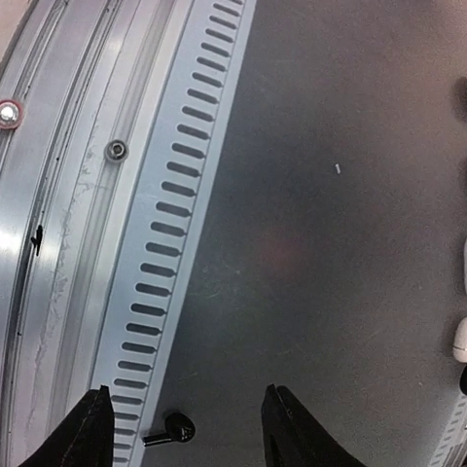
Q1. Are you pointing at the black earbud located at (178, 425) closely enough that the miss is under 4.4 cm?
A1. no

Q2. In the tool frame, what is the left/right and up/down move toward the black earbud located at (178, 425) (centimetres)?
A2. 0.4 cm to the left; 8.7 cm down

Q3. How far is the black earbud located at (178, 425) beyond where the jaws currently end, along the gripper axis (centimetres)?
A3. 4.7 cm

